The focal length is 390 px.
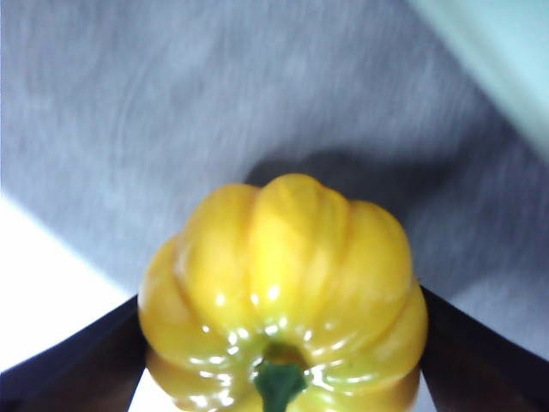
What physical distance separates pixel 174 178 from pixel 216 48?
0.046 meters

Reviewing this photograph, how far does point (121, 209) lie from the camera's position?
5.69 inches

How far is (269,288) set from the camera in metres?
0.081

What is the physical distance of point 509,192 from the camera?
0.125m

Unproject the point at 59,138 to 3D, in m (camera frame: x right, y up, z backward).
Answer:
(-0.078, 0.023, -0.137)

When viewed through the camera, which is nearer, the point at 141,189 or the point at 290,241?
the point at 290,241

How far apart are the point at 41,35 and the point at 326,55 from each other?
92 millimetres

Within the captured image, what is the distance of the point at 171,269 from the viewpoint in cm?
9.4

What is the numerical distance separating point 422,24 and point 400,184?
0.158 ft

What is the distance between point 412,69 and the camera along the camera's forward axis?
0.115 m

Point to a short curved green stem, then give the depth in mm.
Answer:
(279, 381), 78 mm

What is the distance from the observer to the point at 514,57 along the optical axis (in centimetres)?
11.0

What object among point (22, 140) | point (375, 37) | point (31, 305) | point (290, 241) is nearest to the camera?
point (290, 241)

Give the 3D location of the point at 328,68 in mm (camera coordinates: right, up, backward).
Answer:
(14, 41, -118)

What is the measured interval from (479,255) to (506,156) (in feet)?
0.114

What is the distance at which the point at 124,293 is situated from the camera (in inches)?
6.24

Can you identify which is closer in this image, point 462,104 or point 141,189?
point 462,104

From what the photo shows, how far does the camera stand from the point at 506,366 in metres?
0.076
